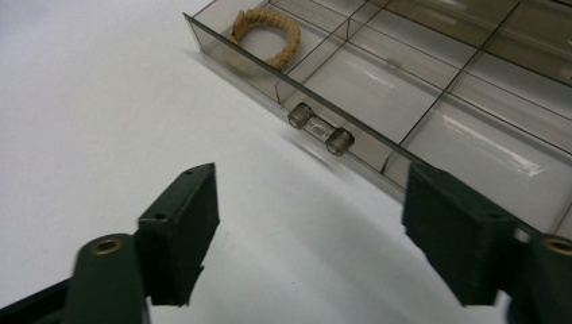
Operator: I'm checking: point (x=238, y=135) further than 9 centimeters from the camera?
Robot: Yes.
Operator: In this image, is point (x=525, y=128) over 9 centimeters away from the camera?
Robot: Yes.
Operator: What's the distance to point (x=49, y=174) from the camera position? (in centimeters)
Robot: 17.0 centimeters.
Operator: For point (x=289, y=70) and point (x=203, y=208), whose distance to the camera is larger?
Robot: Point (x=289, y=70).
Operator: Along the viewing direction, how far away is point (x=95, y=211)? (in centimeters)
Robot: 15.6 centimeters.
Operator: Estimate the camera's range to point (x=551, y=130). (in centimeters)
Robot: 15.1 centimeters.
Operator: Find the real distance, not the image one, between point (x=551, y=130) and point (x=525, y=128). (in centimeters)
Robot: 1.2 centimeters.
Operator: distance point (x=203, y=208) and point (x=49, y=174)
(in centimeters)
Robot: 14.6 centimeters.
